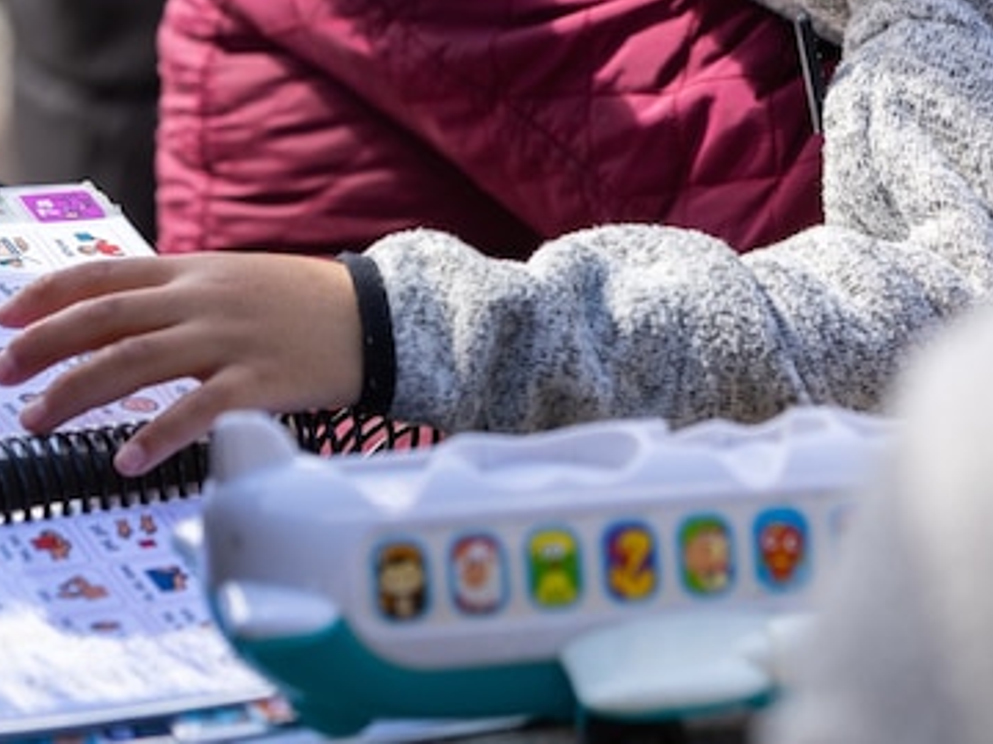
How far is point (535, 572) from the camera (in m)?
1.75
